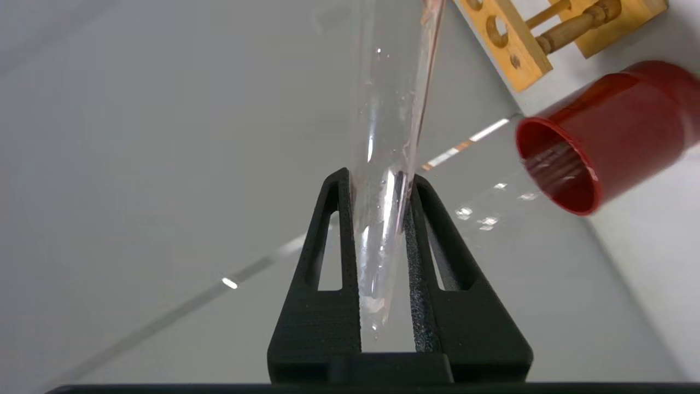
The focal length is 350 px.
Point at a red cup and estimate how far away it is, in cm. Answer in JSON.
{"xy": [623, 123], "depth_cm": 21.8}
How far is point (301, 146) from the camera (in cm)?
45.2
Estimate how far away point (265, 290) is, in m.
0.46
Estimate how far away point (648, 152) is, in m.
0.22
